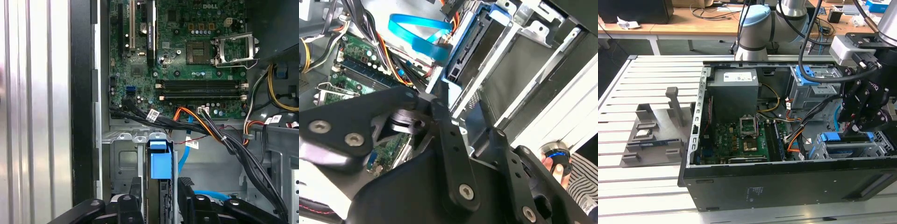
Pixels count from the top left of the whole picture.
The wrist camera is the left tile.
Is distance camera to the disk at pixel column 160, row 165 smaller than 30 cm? yes
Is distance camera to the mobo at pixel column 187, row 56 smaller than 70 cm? yes
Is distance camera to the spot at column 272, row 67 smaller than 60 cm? yes
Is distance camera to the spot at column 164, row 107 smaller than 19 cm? no
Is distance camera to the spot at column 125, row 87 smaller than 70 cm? yes
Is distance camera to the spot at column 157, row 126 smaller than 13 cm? no
